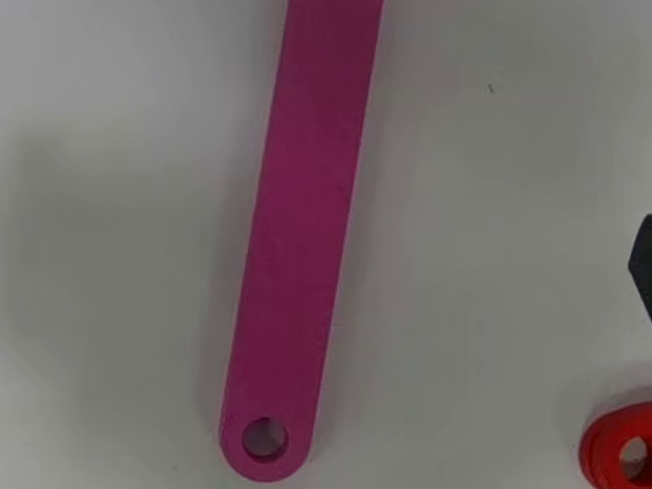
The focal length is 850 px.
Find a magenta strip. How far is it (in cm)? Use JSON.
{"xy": [309, 153], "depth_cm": 16.3}
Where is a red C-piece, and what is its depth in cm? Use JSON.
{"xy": [631, 457], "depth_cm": 17.2}
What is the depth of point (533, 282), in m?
0.172
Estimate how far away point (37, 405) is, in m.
0.174
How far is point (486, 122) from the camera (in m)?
0.172
